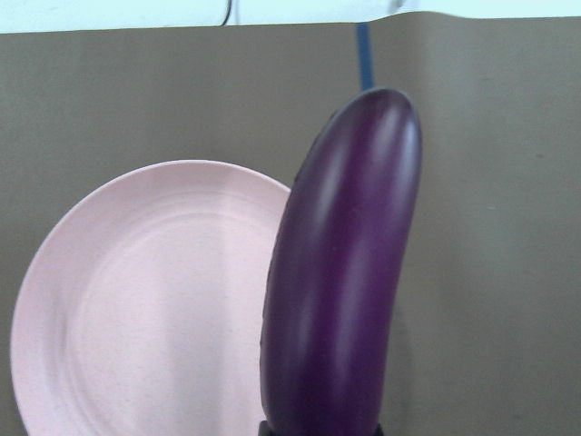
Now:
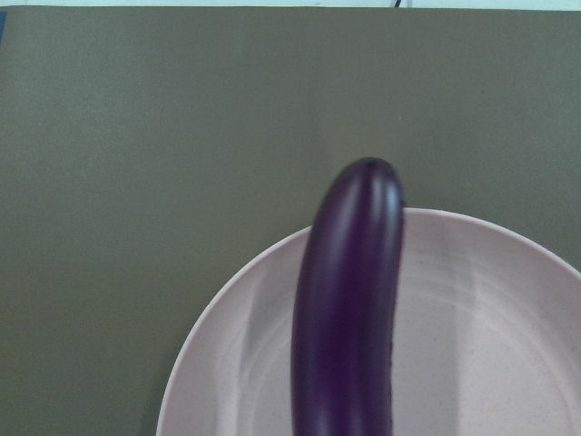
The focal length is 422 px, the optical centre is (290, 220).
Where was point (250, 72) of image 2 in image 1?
[41, 85]
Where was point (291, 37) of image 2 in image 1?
[72, 59]
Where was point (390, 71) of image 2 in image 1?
[140, 79]
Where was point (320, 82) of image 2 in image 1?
[91, 89]
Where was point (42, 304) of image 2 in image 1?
out of view
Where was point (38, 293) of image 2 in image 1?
out of view
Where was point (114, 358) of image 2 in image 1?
out of view
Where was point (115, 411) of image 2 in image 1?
out of view
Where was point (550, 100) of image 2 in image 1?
[244, 91]
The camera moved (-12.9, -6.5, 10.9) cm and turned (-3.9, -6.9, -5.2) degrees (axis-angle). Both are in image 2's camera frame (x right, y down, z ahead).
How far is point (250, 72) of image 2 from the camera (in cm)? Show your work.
In image 1: (41, 85)
Lens distortion: small
With the camera's turn undone = (41, 85) rotated by (3.9, 6.9, 5.2) degrees = (114, 42)
Parallax in x = 114 - 250 = -136 px
Pixels from centre = 114 - 290 = -176 px
Depth = (focal length * move right - pixels from centre * move ahead) / parallax = (422 * (-12.9) - (-176) * 10.9) / (-136) = (-5443.8 - (-1918.4)) / (-136) = -3525.4 / (-136) = 25.9 cm
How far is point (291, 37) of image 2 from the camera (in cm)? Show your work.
In image 1: (72, 59)
Lens distortion: small
With the camera's turn undone = (72, 59) rotated by (3.9, 6.9, 5.2) degrees = (144, 18)
Parallax in x = 144 - 291 = -147 px
Pixels from centre = 144 - 290 = -146 px
Depth = (focal length * move right - pixels from centre * move ahead) / parallax = (422 * (-12.9) - (-146) * 10.9) / (-147) = (-5443.8 - (-1591.4)) / (-147) = -3852.4 / (-147) = 26.2 cm
